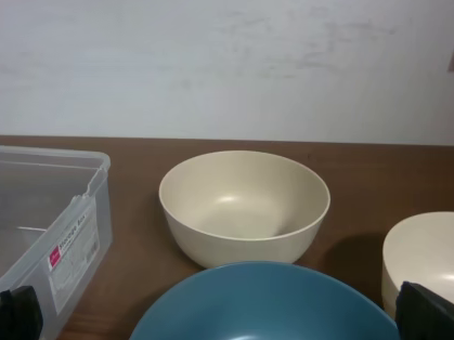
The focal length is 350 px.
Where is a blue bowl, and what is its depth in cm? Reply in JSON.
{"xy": [259, 316], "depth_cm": 26.4}
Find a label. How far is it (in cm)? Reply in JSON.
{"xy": [74, 252], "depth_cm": 28.3}
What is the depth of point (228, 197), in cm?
43.9
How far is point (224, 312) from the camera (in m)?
0.258
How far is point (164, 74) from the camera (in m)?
0.588
